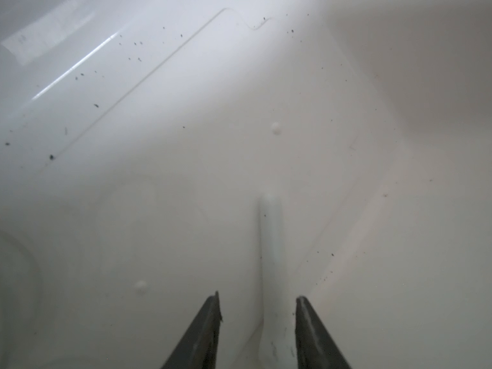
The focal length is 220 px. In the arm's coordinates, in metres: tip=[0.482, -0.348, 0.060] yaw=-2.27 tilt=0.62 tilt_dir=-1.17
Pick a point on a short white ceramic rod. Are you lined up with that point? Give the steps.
Short white ceramic rod: at (271, 240)
Where the gripper would land if it went straight down: (237, 282)
Error right in the image ≈ 0.022 m
Error up in the image ≈ 0.022 m
Image right, in the arm's axes = (cos(yaw), sin(yaw)) = (cos(-2.27), sin(-2.27)) = (-0.644, -0.765)
Image up, in the arm's axes = (-sin(yaw), cos(yaw)) = (0.765, -0.644)
Move = error right * image right + error up * image up = 0.022 * (-0.644, -0.765) + 0.022 * (0.765, -0.644) = (0.003, -0.031) m
New position = tip + move = (0.482, -0.348) + (0.003, -0.031) = (0.485, -0.379) m
Distance to move = sqrt(0.003^2 + (-0.031)^2) = 0.031 m
Lined up (within 0.02 m)? 0.031 >= 0.02, so no
